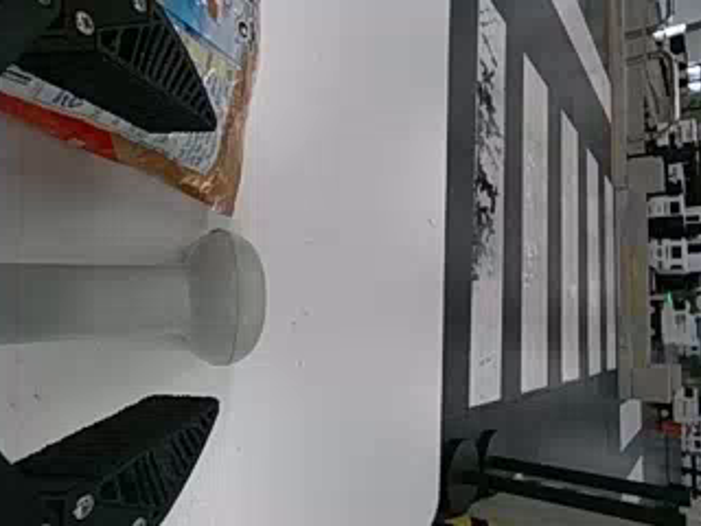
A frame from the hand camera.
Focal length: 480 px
camera to the scanner at pixel 224,294 distance pls
Options: 33 cm | 50 cm | 76 cm | 22 cm
22 cm
Point 244,336 and point 235,207: which of them is farther from the lens?
Options: point 244,336 | point 235,207
point 235,207
Estimate the true distance between point 509,446 and the scanner at pixel 224,294.
Options: 281 cm | 30 cm | 63 cm | 133 cm
281 cm
How far do you reckon point 645,393 is from point 244,336?
Options: 174 cm | 639 cm | 334 cm
639 cm
Point 235,207 and point 596,93: distance?
Options: 582 cm | 1092 cm
582 cm
Depth-wise, point 645,393 or point 340,239: which comes first?
Options: point 340,239 | point 645,393
point 340,239
